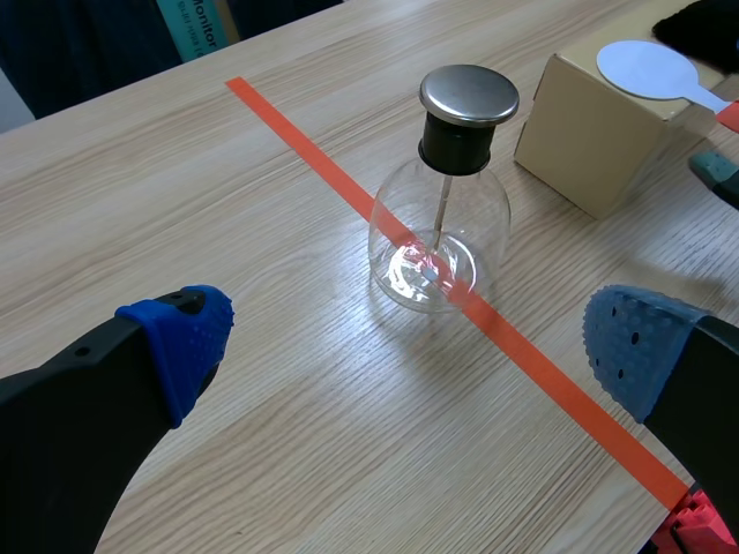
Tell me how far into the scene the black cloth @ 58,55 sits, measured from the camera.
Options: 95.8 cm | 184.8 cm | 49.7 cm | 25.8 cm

49.7 cm

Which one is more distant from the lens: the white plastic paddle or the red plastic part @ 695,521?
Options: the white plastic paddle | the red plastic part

the white plastic paddle

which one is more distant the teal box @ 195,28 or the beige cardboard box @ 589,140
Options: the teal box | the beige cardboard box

the teal box

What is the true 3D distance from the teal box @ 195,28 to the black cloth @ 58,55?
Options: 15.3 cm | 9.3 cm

15.3 cm

